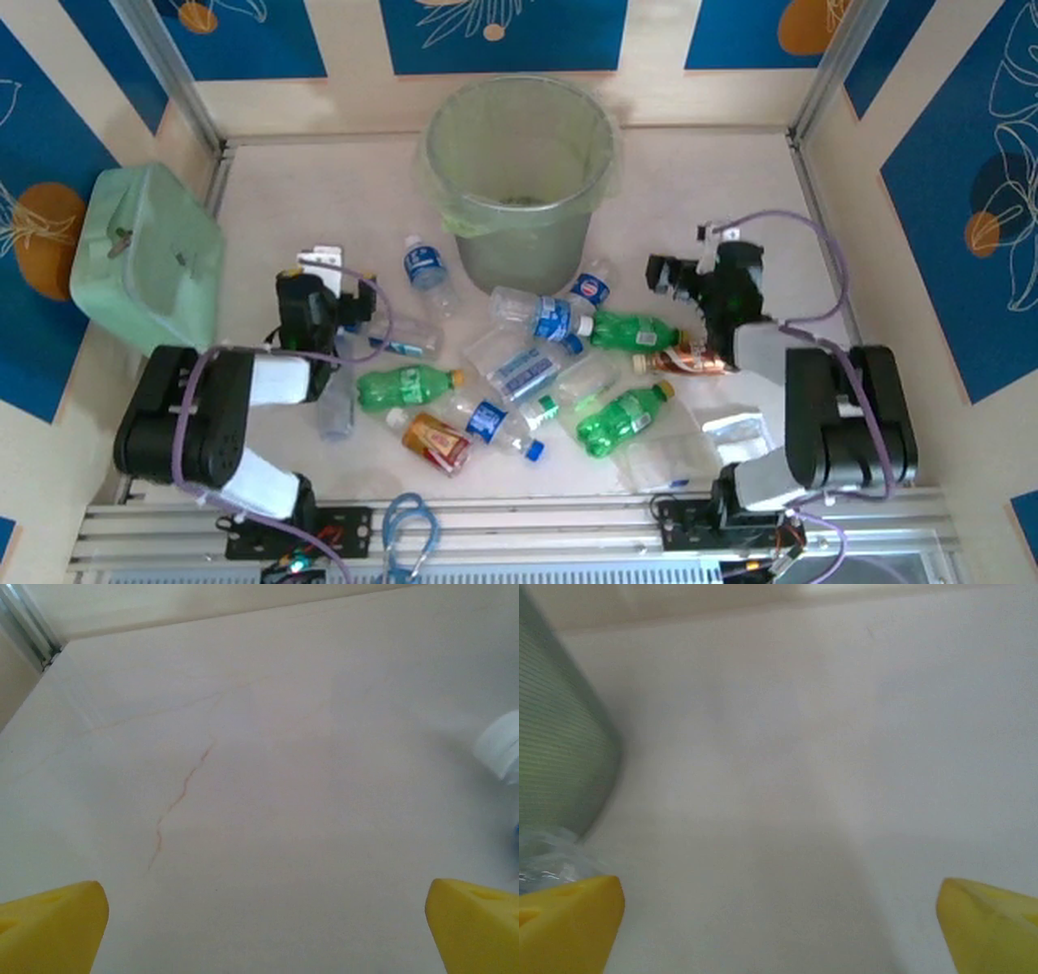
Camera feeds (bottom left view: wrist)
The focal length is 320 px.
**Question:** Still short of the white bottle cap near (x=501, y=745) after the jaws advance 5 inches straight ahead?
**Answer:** No.

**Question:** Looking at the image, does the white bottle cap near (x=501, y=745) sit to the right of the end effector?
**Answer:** Yes.

